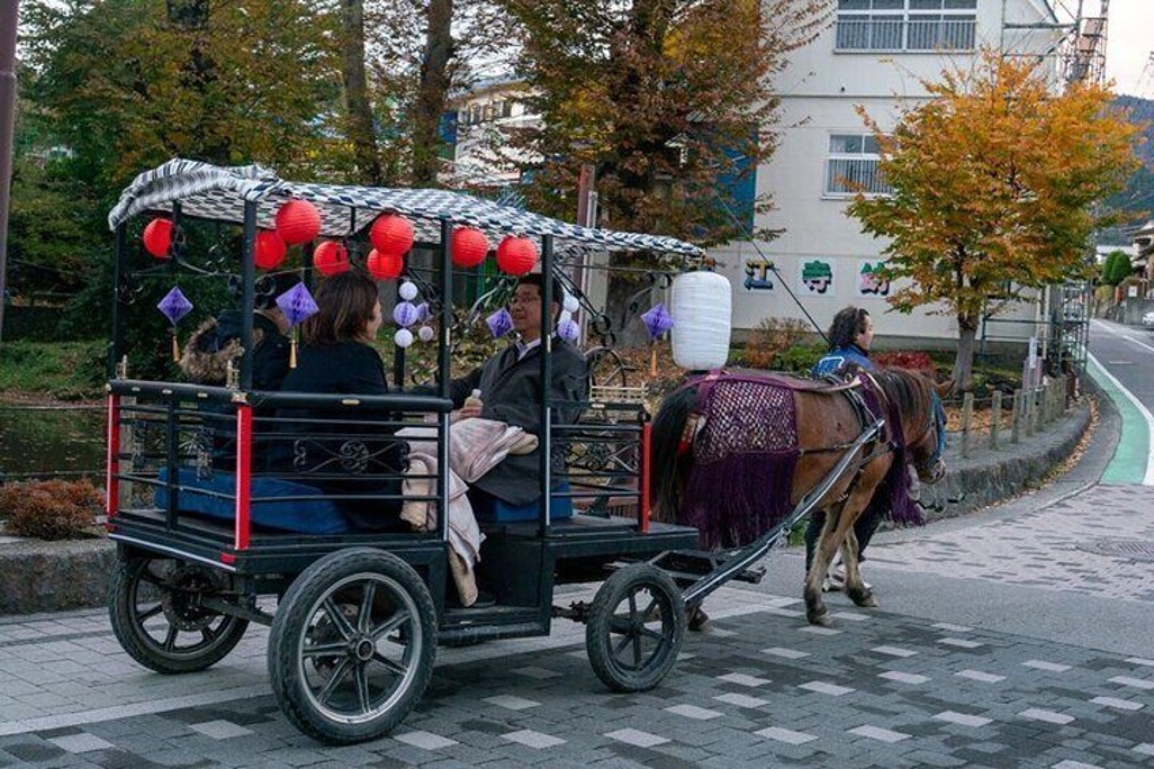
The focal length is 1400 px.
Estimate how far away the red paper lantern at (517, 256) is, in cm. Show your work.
Endpoints: (496, 256), (539, 256)
Physical span ≈ 21.1 cm
Span in the image = 539 − 496 = 43 px
Distance from the camera = focal length × physical span ÷ span in the image = 1400 × 21.1 ÷ 43 = 687.0 cm
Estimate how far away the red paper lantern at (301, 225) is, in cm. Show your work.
Endpoints: (295, 198), (295, 245)
Physical span ≈ 20.1 cm
Span in the image = 245 − 198 = 47 px
Distance from the camera = focal length × physical span ÷ span in the image = 1400 × 20.1 ÷ 47 = 598.7 cm
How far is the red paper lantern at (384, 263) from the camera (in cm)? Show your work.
Endpoints: (366, 265), (403, 265)
Physical span ≈ 18.0 cm
Span in the image = 403 − 366 = 37 px
Distance from the camera = focal length × physical span ÷ span in the image = 1400 × 18.0 ÷ 37 = 681.1 cm
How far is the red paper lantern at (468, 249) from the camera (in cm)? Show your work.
Endpoints: (468, 226), (468, 268)
Physical span ≈ 20.0 cm
Span in the image = 268 − 226 = 42 px
Distance from the camera = focal length × physical span ÷ span in the image = 1400 × 20.0 ÷ 42 = 666.7 cm
